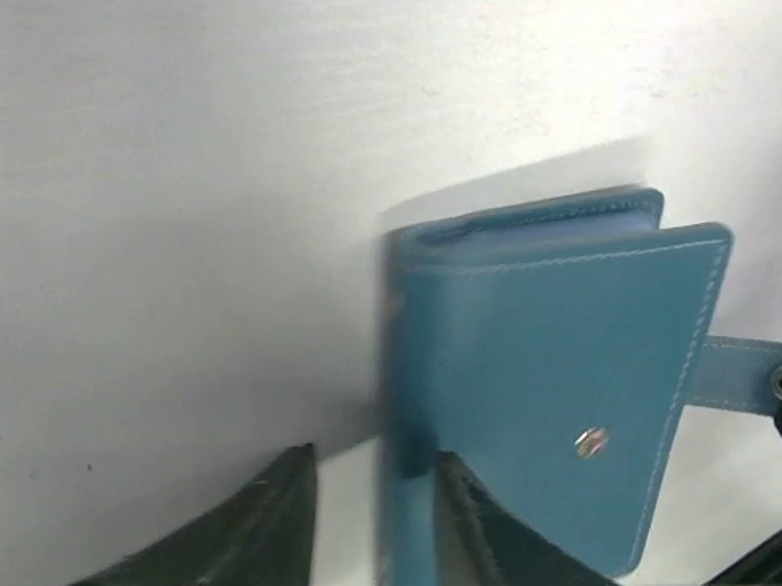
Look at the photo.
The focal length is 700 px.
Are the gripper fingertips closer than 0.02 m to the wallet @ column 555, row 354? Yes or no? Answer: no
